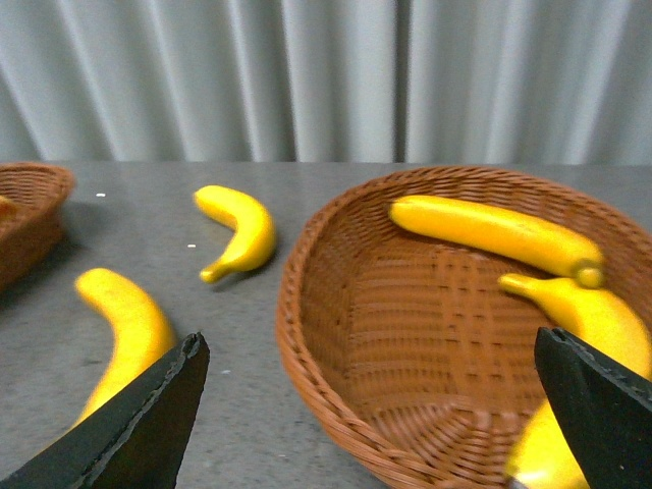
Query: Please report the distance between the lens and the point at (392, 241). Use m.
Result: The camera is 0.393 m from the point at (392, 241).
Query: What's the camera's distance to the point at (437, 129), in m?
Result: I'd estimate 0.601 m.
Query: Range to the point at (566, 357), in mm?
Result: Estimated at 89 mm.
